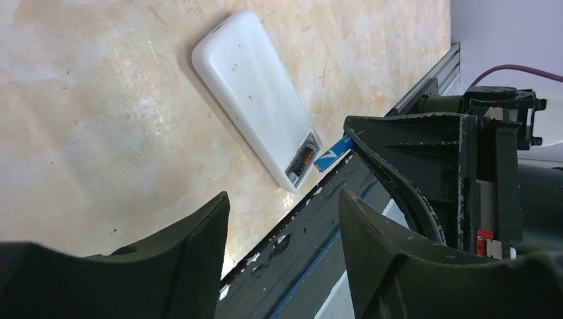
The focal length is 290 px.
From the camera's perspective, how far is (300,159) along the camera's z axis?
237 millimetres

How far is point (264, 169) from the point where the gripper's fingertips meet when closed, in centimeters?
7.7

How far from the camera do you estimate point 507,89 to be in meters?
0.368

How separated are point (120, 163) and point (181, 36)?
0.255 ft

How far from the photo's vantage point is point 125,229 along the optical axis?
0.492ft

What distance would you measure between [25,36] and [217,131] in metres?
0.099

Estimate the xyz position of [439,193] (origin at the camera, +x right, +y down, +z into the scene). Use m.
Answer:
(0.097, 0.022, 0.181)

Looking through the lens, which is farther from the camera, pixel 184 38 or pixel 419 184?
pixel 419 184

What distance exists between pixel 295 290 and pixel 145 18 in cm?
23.8

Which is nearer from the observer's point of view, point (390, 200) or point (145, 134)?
point (145, 134)

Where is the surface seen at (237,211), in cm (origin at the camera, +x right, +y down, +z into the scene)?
(-3.5, 3.8, 20.7)

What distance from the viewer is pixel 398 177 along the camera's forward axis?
7.40 inches

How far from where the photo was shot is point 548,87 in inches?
23.21

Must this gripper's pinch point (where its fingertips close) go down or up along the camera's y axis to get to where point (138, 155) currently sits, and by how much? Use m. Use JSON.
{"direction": "up", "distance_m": 0.022}

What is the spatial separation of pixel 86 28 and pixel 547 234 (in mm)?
252

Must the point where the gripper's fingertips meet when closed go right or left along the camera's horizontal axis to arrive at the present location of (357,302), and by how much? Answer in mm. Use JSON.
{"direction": "right", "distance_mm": 27}

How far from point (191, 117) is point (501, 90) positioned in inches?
15.57

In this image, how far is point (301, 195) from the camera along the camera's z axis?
26.3 cm

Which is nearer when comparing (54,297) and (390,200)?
(54,297)

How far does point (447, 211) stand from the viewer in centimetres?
17.1

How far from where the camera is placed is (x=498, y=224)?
0.145 m

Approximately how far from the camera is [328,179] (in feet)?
0.967

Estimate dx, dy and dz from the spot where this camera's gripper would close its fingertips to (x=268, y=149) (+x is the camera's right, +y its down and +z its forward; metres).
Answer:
(-0.012, -0.026, 0.052)

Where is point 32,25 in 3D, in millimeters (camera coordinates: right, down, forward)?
(-102, -54, 115)

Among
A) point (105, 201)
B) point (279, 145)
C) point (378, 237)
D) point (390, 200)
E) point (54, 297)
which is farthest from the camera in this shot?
point (390, 200)

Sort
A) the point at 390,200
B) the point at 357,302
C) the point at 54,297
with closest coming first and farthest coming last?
1. the point at 54,297
2. the point at 357,302
3. the point at 390,200

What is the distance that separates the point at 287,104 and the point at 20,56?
0.471ft
